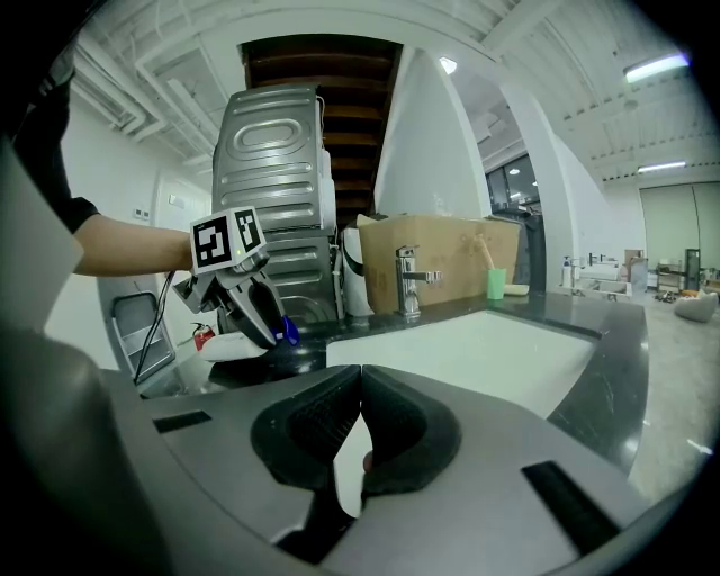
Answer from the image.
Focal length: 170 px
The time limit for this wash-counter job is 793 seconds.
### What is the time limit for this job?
793 seconds

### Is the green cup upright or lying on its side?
Upright

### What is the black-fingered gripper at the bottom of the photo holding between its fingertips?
Nothing

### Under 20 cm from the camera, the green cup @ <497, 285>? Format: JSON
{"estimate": false}

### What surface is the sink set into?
The sink is set into a dark, shiny countertop.

